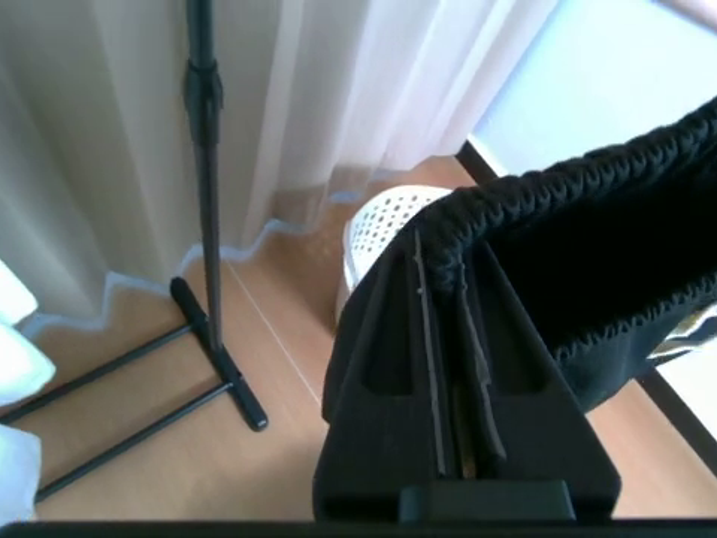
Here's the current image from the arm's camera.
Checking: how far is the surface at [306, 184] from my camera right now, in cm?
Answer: 120.0 centimeters
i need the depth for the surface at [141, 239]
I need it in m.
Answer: 0.975 meters
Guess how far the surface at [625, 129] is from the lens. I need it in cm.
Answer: 111.3 centimeters
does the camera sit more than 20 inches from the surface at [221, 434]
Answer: Yes
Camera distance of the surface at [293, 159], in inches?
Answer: 44.5 inches
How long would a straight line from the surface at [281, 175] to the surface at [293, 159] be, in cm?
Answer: 7.6 centimeters
